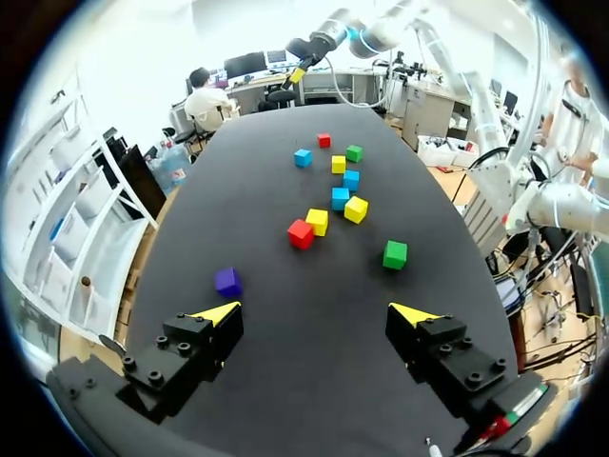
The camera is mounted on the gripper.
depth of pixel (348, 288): 27.4 centimeters
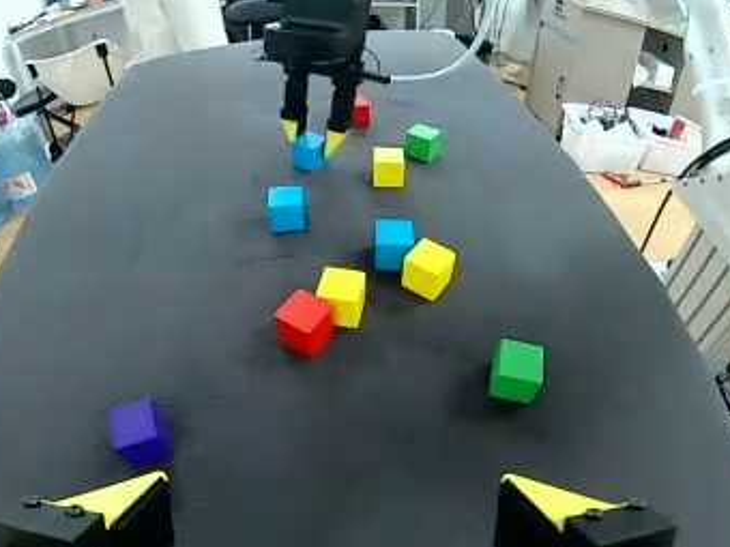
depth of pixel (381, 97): 61.6 centimeters
